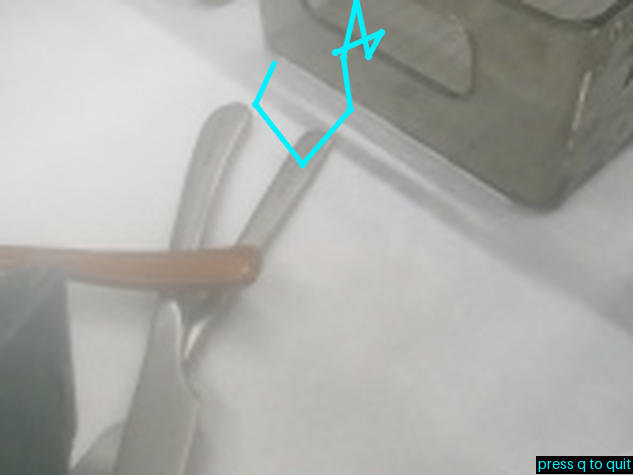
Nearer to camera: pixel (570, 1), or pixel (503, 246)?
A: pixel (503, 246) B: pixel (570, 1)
A
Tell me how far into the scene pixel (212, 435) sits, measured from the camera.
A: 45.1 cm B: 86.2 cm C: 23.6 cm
C
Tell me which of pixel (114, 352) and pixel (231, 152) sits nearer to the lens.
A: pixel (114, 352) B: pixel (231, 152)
A
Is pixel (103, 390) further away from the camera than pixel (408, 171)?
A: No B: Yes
A
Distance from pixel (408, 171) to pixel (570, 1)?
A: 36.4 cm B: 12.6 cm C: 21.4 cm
B
